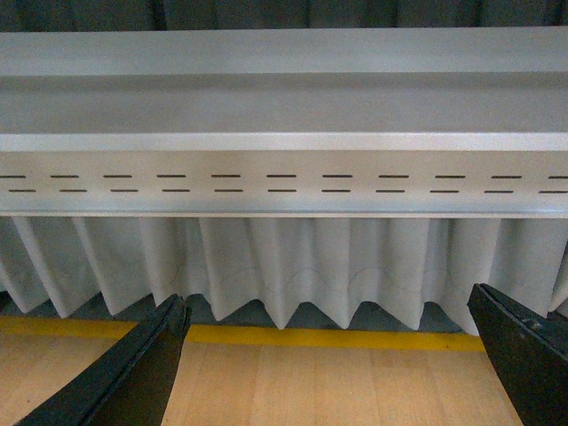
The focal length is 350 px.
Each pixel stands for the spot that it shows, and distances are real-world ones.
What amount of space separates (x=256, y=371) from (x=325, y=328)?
0.564 feet

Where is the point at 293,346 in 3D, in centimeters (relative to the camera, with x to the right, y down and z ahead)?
(1.9, 27.8, 75.9)

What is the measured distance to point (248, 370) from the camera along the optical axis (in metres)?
0.728

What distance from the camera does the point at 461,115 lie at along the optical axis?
41.4cm

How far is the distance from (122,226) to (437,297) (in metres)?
0.696

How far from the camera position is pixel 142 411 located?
3.03 inches

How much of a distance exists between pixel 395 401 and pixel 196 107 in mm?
635

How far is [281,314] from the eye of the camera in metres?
0.735

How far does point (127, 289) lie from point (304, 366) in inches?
15.95

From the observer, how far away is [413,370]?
2.366 feet

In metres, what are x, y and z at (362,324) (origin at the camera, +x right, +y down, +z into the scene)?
(0.170, 0.234, 0.769)

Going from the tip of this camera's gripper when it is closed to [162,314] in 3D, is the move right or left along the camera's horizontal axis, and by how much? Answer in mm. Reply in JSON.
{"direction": "left", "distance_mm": 38}

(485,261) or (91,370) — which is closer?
(91,370)

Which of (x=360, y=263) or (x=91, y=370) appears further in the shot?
(x=360, y=263)

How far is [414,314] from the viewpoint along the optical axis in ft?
2.359

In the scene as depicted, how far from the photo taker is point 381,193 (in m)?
0.644

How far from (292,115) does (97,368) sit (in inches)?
15.45

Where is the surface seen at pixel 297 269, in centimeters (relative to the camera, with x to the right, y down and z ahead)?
(3.0, 11.7, 79.3)

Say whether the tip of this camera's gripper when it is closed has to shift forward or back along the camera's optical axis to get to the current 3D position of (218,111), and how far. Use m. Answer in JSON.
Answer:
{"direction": "forward", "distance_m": 0.353}

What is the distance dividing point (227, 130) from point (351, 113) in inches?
5.89

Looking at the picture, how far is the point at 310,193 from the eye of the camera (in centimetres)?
65.4

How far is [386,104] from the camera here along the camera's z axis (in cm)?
44.9

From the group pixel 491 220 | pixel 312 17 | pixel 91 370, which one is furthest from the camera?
pixel 491 220

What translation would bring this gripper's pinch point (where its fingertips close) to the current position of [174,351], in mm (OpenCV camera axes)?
(-36, 12, -10)

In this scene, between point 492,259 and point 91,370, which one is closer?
point 91,370

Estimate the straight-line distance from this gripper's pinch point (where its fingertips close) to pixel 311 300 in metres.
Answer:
0.671

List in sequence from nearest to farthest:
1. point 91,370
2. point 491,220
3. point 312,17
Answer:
point 91,370 → point 312,17 → point 491,220
